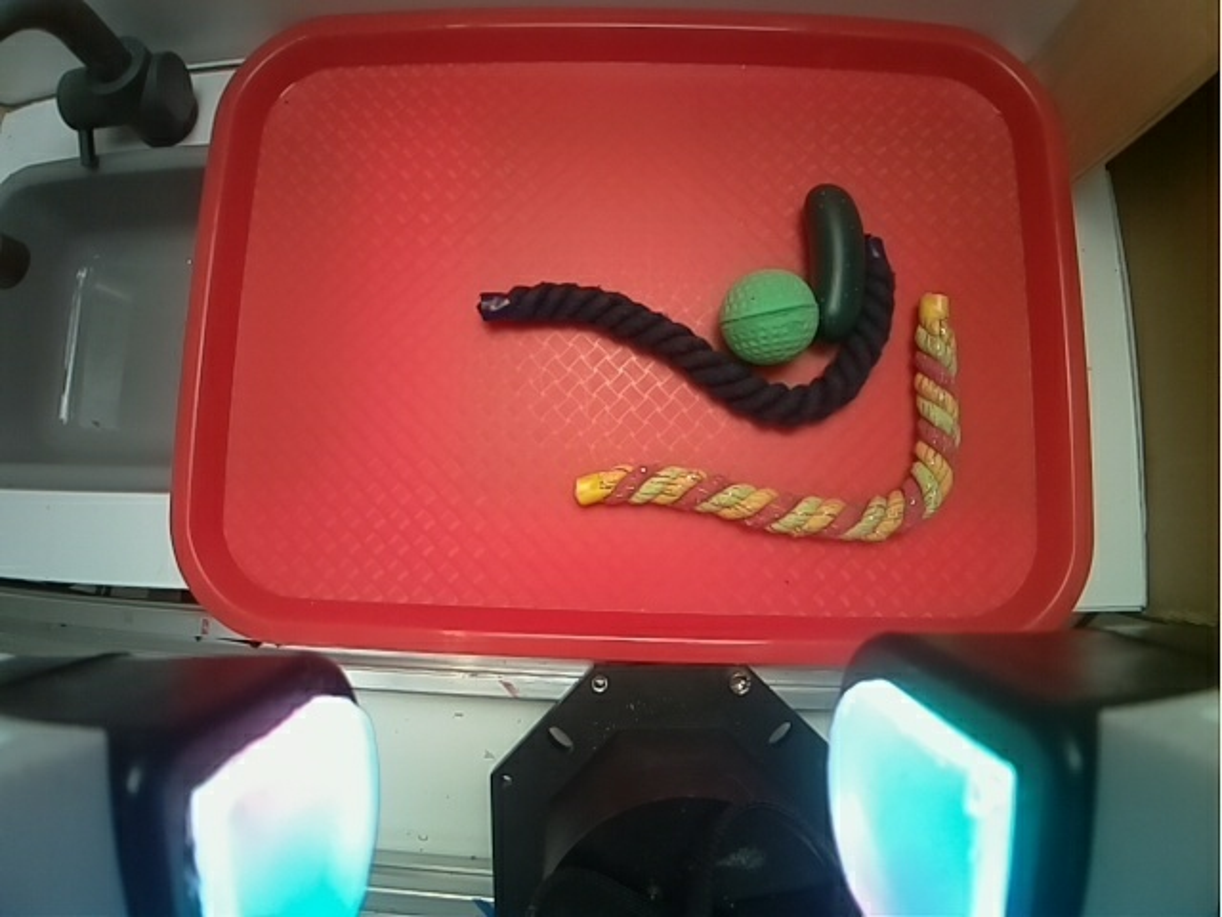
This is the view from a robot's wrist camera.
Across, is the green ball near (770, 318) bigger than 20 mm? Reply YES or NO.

YES

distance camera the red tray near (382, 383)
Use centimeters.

Roughly 30.0 cm

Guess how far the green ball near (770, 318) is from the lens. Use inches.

Roughly 10.1 in

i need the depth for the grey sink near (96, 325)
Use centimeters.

Roughly 32.6 cm

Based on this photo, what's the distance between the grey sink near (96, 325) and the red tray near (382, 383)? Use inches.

Roughly 7.0 in

